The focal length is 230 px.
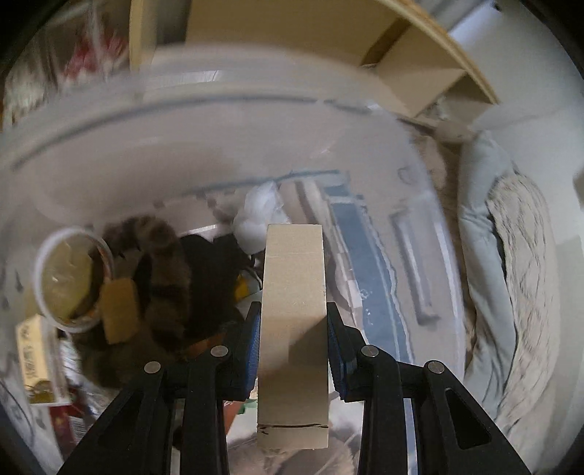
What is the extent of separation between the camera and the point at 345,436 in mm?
236

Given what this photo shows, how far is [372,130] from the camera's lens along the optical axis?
1.501 feet

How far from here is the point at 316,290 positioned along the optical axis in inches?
4.40

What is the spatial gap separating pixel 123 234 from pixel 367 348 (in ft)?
0.661

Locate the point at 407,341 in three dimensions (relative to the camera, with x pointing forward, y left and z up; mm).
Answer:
(344, -203, -160)

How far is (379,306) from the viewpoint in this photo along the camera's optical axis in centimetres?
32.7

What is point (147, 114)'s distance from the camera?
0.265m

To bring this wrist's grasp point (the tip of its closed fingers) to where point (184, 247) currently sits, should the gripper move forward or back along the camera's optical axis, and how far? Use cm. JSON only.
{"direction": "forward", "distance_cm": 2.7}

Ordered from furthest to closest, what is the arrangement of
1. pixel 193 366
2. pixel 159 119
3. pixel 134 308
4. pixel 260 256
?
pixel 159 119
pixel 260 256
pixel 134 308
pixel 193 366

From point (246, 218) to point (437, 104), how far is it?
3.030 feet

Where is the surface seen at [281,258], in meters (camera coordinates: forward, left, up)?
(0.121, 0.006, -0.004)

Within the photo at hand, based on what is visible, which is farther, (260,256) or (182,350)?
(260,256)

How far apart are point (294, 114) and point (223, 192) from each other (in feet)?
0.759

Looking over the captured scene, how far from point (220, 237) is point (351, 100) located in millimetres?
446

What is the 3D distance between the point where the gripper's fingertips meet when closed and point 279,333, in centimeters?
3.0

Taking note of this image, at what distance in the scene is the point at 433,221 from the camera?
0.127 metres

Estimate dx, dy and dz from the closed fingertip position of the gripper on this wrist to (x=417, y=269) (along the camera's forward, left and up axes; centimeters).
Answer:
(1.6, -8.8, 2.4)

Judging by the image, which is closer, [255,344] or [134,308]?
[255,344]

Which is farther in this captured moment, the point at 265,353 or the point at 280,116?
the point at 280,116

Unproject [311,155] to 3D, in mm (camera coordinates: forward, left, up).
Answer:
(349, -28, 158)

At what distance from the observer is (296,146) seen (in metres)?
0.345

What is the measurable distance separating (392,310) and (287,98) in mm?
440

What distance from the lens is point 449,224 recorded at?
1.370ft

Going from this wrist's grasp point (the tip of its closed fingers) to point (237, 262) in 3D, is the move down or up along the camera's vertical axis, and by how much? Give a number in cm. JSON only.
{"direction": "up", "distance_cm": 2.8}

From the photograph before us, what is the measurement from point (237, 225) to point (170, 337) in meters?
0.113

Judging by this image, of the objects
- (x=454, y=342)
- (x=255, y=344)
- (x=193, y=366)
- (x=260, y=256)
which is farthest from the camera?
(x=260, y=256)

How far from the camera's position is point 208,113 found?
0.308 metres
